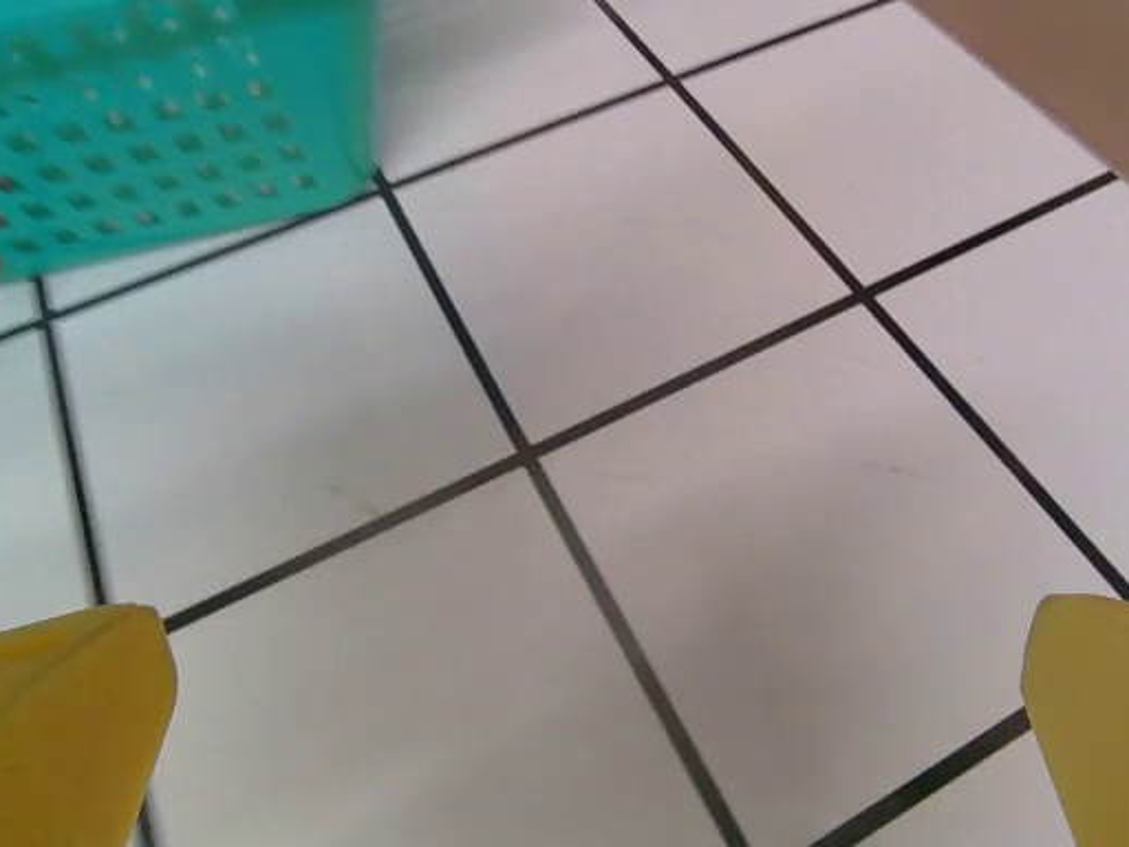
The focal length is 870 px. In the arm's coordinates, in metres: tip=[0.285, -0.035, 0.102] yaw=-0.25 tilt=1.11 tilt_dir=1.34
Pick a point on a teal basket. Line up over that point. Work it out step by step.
Teal basket: at (124, 54)
Spot straight below the gripper: (620, 797)
Gap right in the image ≈ -0.092 m
Gap up in the image ≈ 0.120 m
Image right, in the arm's axes = (cos(yaw), sin(yaw)) = (cos(-0.25), sin(-0.25)) = (0.969, -0.247)
Image up, in the arm's axes = (-sin(yaw), cos(yaw)) = (0.247, 0.969)
Move = gap right * image right + gap up * image up = -0.092 * (0.969, -0.247) + 0.120 * (0.247, 0.969) = (-0.060, 0.139) m
New position = tip + move = (0.285, -0.035) + (-0.060, 0.139) = (0.225, 0.104) m
Distance to move = sqrt((-0.060)^2 + 0.139^2) = 0.151 m
Lined up to begin with (within 0.02 m)? 0.151 >= 0.02, so no
